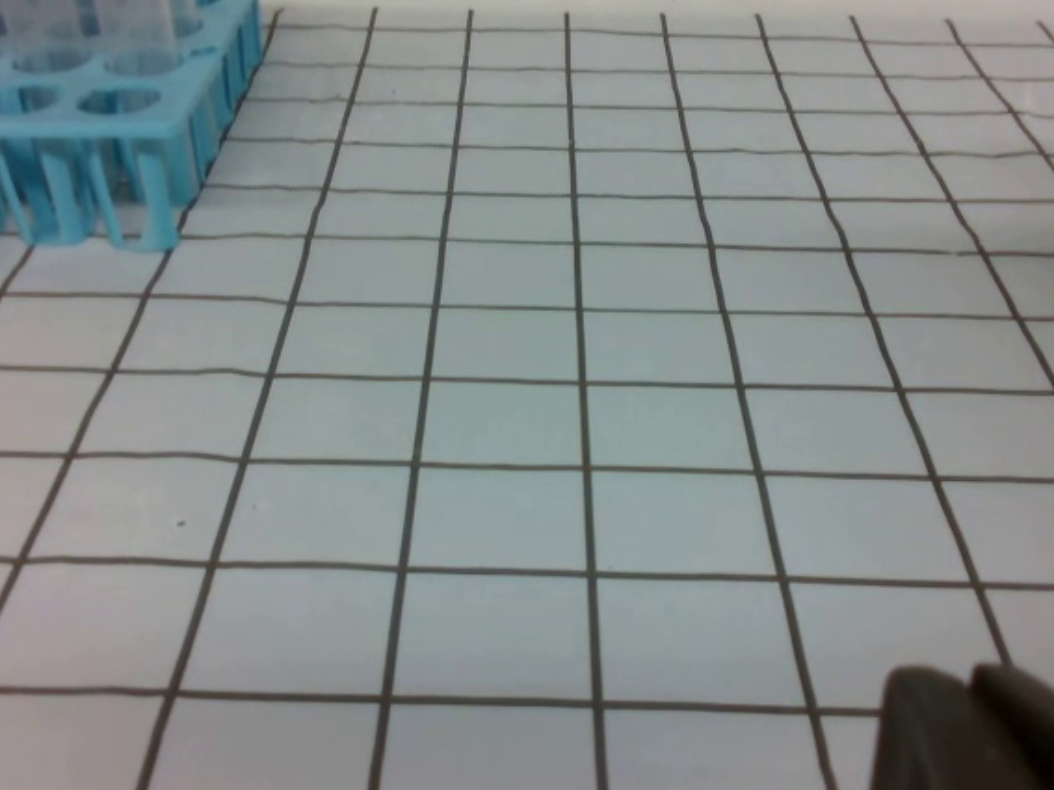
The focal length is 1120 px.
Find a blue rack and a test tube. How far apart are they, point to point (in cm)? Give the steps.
Blue rack: pixel (45, 153), depth: about 35.4 cm
Test tube: pixel (38, 4), depth: about 36.4 cm
Difference in the image plane: about 5.1 cm
Depth difference = 36.4 - 35.4 = 1.0 cm
Distance = sqrt(difference in the image plane^2 + depth difference^2) = sqrt(5.1^2 + 1.0^2) = 5.2 cm
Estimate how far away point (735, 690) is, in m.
0.25
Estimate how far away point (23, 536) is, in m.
0.28
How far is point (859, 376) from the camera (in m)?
0.34
